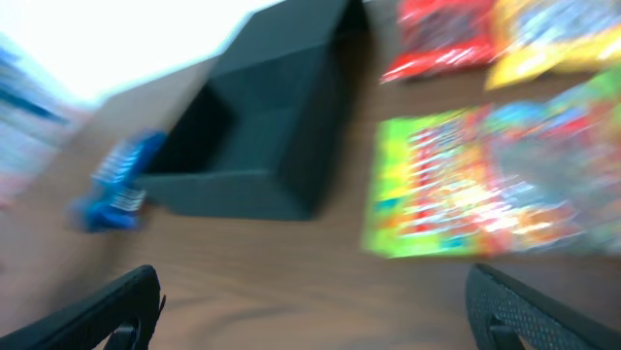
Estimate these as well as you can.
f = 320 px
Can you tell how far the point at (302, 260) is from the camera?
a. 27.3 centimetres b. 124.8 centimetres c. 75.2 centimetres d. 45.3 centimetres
a
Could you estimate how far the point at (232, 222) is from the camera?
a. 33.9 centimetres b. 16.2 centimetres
a
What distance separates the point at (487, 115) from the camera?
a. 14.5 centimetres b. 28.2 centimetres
b
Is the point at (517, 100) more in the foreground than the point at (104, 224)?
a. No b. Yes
b
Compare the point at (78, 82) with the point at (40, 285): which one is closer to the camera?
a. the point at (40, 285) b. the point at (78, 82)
a
